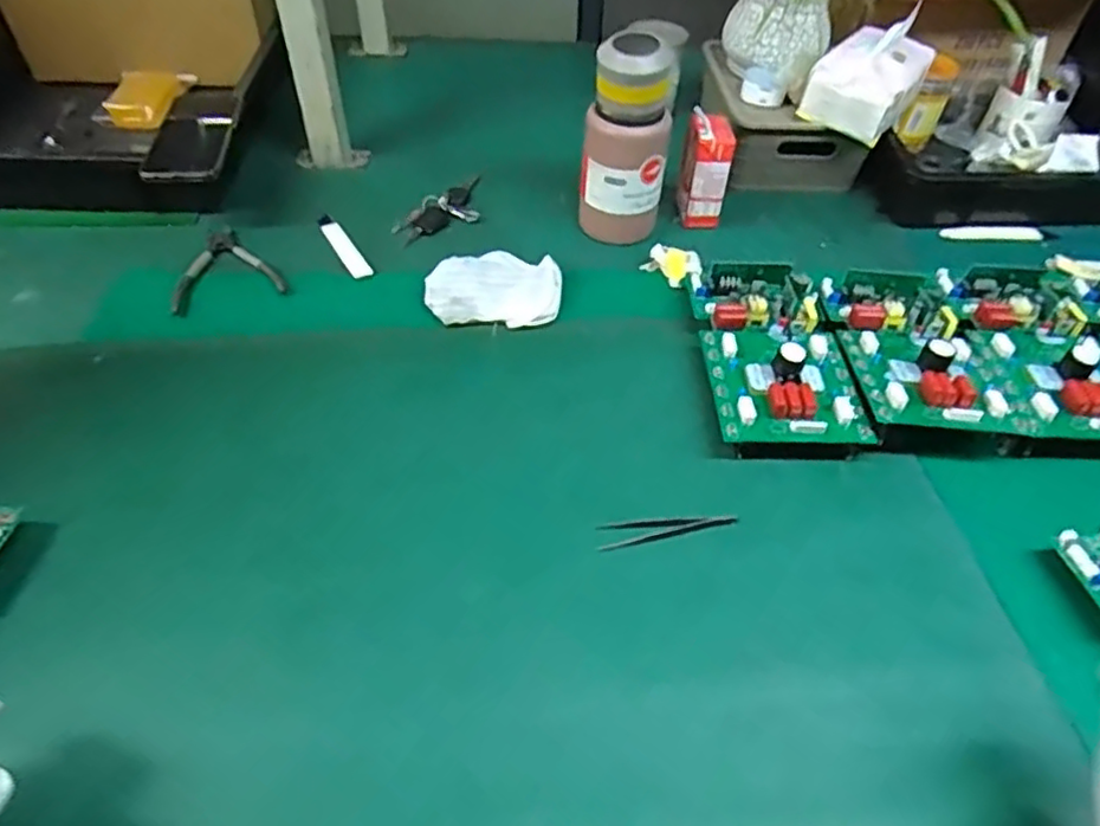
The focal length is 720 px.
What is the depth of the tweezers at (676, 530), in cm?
55.2
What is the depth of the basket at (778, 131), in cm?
93.5
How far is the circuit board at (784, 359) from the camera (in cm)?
66.0
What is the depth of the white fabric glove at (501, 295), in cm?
72.4
